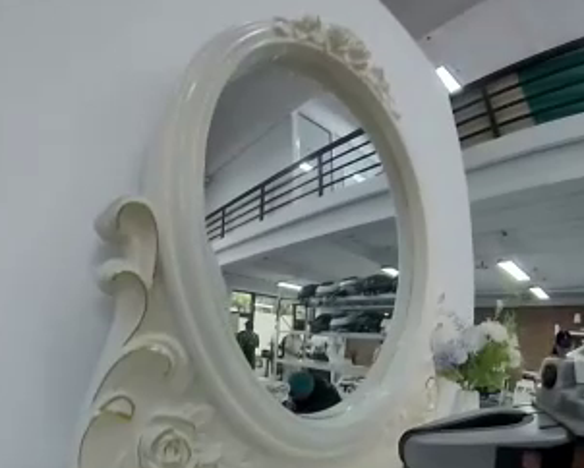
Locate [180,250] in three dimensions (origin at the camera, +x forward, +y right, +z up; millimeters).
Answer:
(255, -100, -12)

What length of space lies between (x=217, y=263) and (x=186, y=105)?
174 millimetres

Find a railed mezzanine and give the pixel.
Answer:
(573,66)

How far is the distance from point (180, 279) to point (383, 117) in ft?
1.75

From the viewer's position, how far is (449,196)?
0.85 meters

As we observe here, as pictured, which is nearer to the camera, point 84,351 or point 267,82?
point 84,351

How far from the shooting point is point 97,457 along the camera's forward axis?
0.515 feet

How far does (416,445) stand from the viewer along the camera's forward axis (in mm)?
153

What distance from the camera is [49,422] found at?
0.19 meters

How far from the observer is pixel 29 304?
22.6 centimetres

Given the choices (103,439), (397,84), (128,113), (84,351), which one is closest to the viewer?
(103,439)

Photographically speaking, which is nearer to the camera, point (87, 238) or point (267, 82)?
point (87, 238)

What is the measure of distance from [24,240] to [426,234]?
66.8 cm

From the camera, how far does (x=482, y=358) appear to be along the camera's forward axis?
1.857 feet

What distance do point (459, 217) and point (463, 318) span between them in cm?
29.7

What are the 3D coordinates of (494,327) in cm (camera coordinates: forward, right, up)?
(58.0, 45.0, -17.2)

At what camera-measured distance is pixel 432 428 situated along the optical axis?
16.8cm

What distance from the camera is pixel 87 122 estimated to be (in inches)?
12.48
